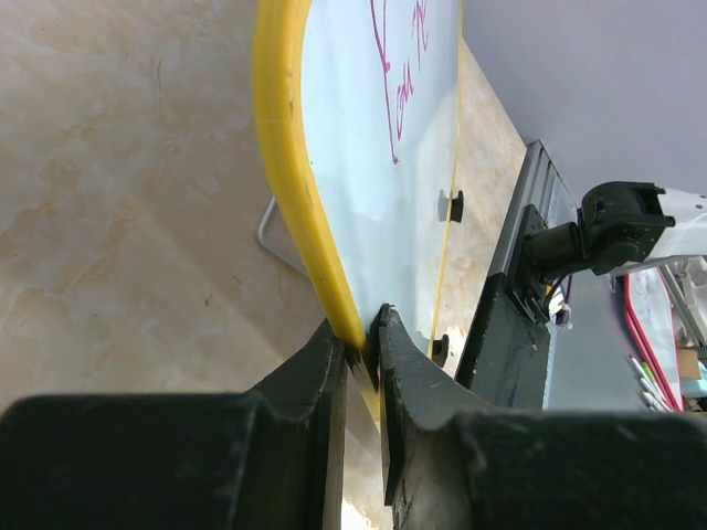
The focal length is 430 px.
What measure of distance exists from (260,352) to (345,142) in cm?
17.4

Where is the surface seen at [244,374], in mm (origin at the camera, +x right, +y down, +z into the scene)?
(-61, 59, 231)

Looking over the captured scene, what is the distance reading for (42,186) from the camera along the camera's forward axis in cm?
18.7

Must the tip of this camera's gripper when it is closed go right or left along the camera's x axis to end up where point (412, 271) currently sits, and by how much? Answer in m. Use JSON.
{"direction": "right", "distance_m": 0.025}

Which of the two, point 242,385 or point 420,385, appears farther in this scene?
point 242,385

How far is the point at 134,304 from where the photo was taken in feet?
0.659

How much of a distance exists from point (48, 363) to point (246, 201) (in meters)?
0.136

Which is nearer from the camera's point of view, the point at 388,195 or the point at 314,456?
the point at 314,456

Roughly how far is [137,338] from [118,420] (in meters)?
0.185

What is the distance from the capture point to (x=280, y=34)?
6.4 cm

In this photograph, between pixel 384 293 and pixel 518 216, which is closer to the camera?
pixel 384 293

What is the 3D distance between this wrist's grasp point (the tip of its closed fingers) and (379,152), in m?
0.058

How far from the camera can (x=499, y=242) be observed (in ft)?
1.743

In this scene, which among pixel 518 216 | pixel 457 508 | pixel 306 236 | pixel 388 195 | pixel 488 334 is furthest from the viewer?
pixel 518 216

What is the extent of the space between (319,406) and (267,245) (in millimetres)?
204

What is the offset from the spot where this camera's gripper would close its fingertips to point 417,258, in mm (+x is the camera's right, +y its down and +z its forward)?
(28, -23, 68)

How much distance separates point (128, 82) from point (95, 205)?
7.8 centimetres

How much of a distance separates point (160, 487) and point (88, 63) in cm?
25.5

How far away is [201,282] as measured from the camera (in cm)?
22.9

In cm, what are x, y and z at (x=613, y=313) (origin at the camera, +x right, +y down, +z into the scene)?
(46.7, 8.7, 78.5)

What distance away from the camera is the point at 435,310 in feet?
1.143

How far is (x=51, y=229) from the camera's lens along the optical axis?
0.185 meters

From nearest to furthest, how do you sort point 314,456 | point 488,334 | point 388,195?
point 314,456 → point 388,195 → point 488,334

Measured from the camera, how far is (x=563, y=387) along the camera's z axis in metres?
0.522

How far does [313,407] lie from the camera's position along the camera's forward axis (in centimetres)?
7.0

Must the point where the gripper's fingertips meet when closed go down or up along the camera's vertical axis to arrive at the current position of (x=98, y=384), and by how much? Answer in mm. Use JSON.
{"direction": "down", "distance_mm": 31}

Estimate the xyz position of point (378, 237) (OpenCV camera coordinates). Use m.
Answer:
(0.006, -0.008, 0.129)
